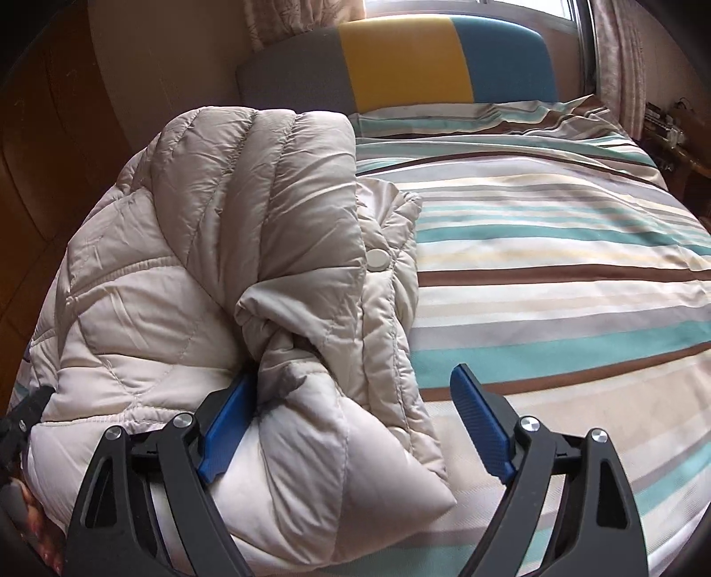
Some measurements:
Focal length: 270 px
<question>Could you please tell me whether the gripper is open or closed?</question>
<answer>The gripper is open.</answer>
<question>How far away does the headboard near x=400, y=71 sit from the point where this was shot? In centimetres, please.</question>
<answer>about 60.7 cm</answer>
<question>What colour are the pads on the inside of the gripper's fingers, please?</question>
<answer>Blue</answer>
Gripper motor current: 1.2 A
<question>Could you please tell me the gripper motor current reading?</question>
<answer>1.2 A</answer>
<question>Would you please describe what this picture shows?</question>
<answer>A gripper with two black fingers is held over a bed with striped bedding, where a pale quilted puffer garment lies bunched up on the left.</answer>
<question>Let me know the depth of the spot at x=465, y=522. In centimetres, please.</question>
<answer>about 6.9 cm</answer>
